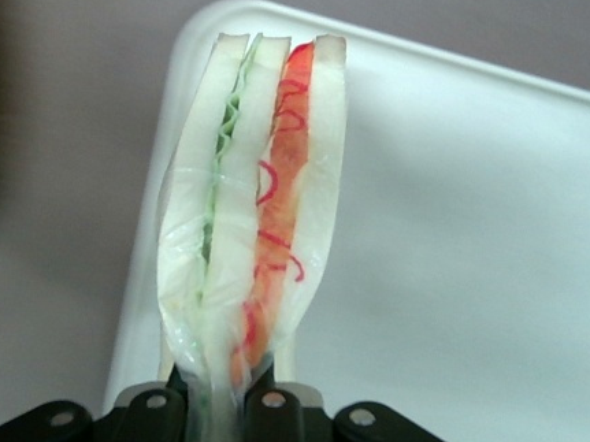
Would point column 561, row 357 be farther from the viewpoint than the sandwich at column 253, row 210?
Yes.

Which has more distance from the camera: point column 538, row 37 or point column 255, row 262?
point column 538, row 37

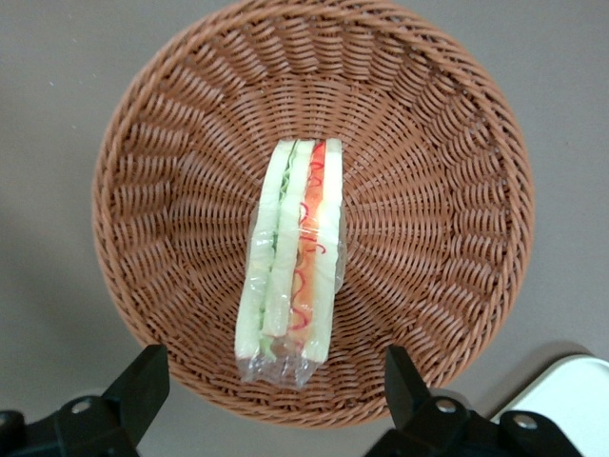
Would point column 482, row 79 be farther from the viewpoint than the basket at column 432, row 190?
No.

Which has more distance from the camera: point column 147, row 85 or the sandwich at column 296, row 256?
point column 147, row 85

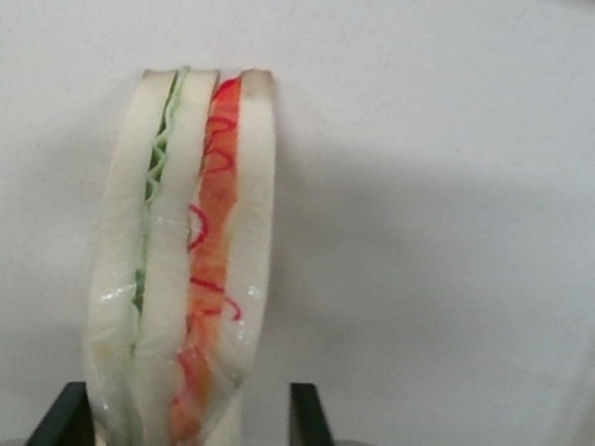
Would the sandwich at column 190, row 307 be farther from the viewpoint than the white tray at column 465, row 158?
No.

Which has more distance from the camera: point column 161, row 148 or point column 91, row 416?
point column 161, row 148

